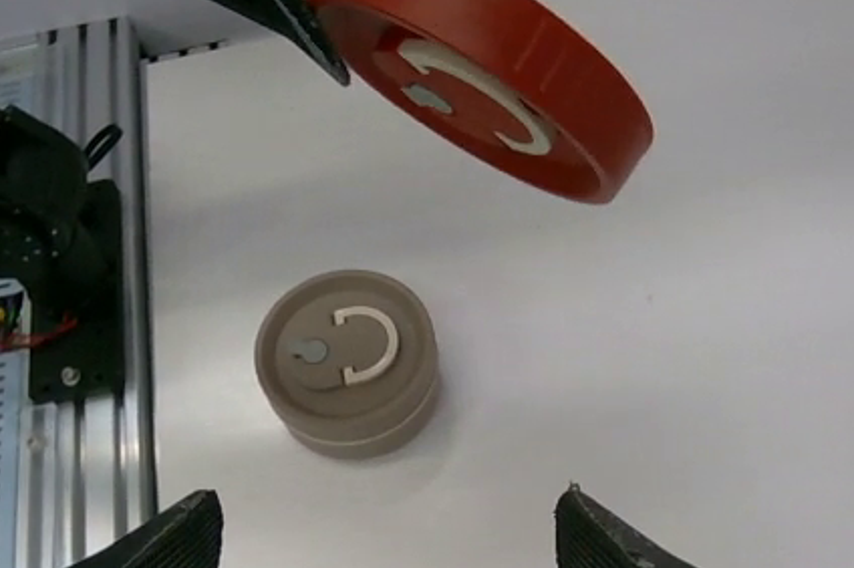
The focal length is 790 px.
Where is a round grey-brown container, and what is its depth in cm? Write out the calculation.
Position in the image: (347, 347)
Edges: (321, 277), (379, 453)
Span in pixels = √((379 - 321)² + (453 - 277)²) = 185 px
True span ≈ 12.3 cm
Depth = focal length · true span / span in pixels = 790 · 12.3 / 185 = 52.5 cm
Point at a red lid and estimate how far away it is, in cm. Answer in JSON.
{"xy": [432, 29], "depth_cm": 19.7}
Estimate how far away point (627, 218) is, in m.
0.59
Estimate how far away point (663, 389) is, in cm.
52.9
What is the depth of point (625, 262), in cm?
57.5
